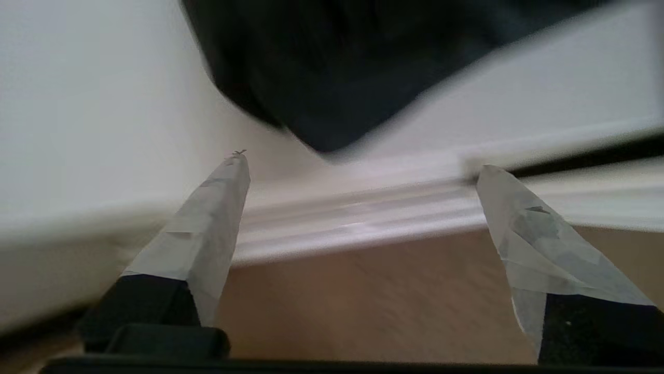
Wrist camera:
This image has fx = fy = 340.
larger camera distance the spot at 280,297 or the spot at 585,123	spot at 280,297
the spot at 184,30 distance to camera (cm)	25.4
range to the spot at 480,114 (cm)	24.5
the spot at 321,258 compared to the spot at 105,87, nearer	spot at 105,87
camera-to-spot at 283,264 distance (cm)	73.9
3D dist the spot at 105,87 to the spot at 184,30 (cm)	7.5
